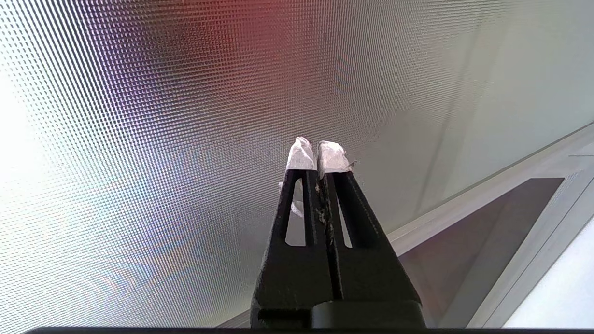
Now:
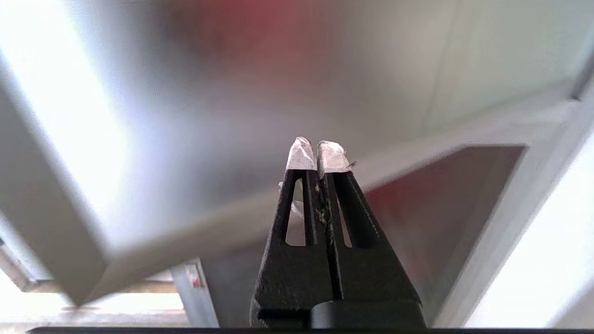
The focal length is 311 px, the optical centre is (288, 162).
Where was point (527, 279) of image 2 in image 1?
[554, 315]
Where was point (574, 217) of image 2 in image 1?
out of view
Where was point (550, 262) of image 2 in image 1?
[584, 300]
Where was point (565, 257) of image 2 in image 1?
out of view
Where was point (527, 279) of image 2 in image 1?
[554, 316]
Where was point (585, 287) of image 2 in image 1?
out of view
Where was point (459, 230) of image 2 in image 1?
[477, 261]
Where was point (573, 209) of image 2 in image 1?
out of view
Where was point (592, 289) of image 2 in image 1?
out of view
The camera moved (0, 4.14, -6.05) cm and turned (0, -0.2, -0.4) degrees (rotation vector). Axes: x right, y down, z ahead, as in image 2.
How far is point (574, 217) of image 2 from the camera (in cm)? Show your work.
In image 1: out of view, so can't triangulate
Depth by eye ≈ 46.8 cm
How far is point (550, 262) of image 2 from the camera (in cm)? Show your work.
In image 1: (584, 300)
Lens distortion: small
With the camera's turn undone = (584, 300) rotated by (0, 0.2, 0.4) degrees = (585, 303)
Disparity in y = 303 - 262 = 41 px
Pixels from centre = 303 - 162 = 141 px
Depth = (focal length × move down - pixels from centre × move ahead) / disparity = (311 × 4.14 - 141 × (-6.05)) / 41 = (1287.54 - (-853.05)) / 41 = 2140.59 / 41 = 52.2 cm
